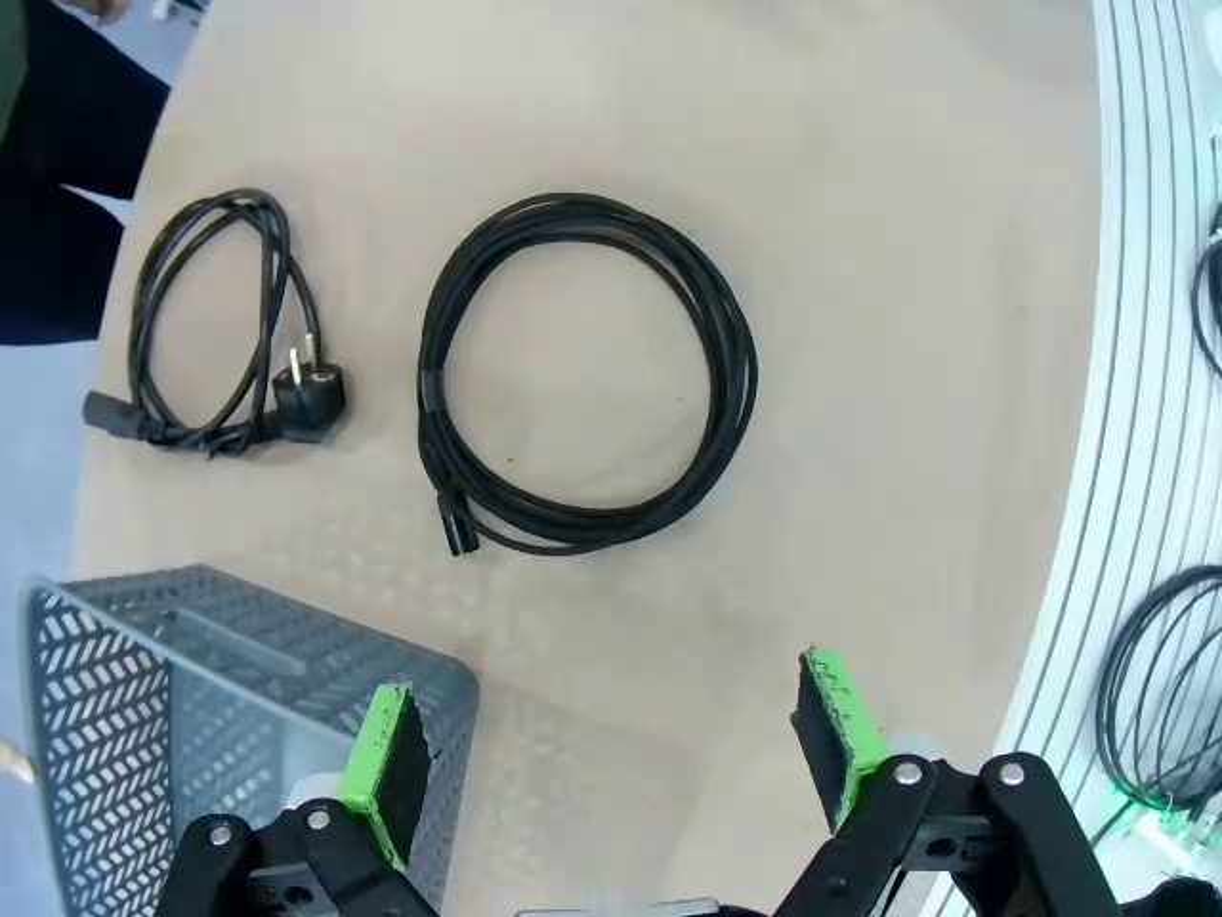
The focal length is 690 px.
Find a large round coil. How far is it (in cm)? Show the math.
Location: (583, 373)
Opposite edges: (588, 195), (588, 551)
Span in the image = 551 - 195 = 356 px
Physical span ≈ 17.1 cm
Depth = focal length × physical span / span in the image = 690 × 17.1 / 356 = 33.1 cm
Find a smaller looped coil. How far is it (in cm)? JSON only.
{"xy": [212, 325], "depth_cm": 34.7}
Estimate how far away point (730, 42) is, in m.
0.313
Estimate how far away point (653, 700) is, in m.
0.340
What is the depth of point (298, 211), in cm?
33.8
